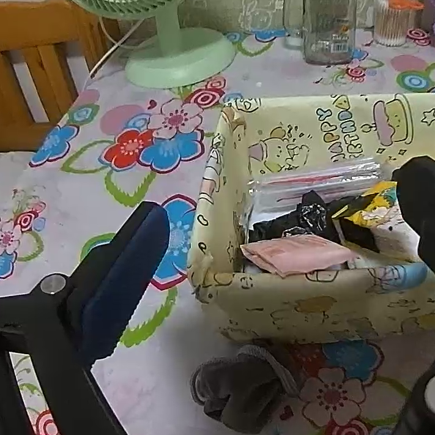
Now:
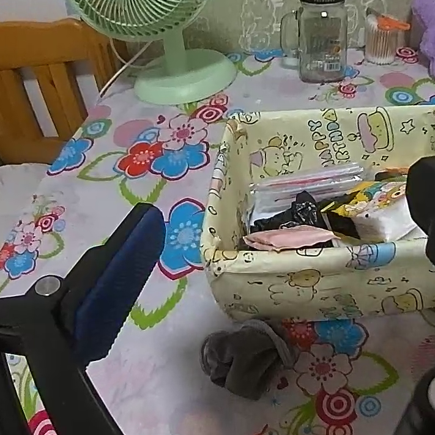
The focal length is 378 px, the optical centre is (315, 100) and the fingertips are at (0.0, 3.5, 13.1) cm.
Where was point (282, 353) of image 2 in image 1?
[285, 381]
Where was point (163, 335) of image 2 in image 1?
[150, 355]
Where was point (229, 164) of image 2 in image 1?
[224, 160]
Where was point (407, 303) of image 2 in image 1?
[429, 323]
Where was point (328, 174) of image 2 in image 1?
[338, 170]
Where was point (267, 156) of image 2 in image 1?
[268, 149]
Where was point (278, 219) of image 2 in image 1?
[281, 223]
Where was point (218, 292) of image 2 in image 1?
[210, 314]
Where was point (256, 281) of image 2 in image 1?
[256, 307]
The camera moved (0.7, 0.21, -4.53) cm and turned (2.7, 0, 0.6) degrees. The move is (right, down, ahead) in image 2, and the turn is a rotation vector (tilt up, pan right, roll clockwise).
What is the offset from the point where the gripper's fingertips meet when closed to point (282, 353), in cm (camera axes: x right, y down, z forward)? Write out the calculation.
Same point in image 1: (285, 381)
Lens distortion: too large to triangulate
Estimated depth ≈ 20.3 cm
Right of the camera ≈ -2.1 cm
Down from the camera ≈ 16.3 cm
Offset = (right, down, depth) - fingertips = (-2.1, 16.3, 20.3) - (0.0, 3.5, 13.1) = (-2.1, 12.8, 7.2) cm
Between the fingers? no
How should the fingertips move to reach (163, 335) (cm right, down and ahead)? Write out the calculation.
Same point in image 1: (150, 355)
Lens distortion: too large to triangulate
Estimated depth ≈ 23.2 cm
Right of the camera ≈ -11.8 cm
Down from the camera ≈ 18.1 cm
Offset = (right, down, depth) - fingertips = (-11.8, 18.1, 23.2) - (0.0, 3.5, 13.1) = (-11.8, 14.6, 10.1) cm
Between the fingers? no
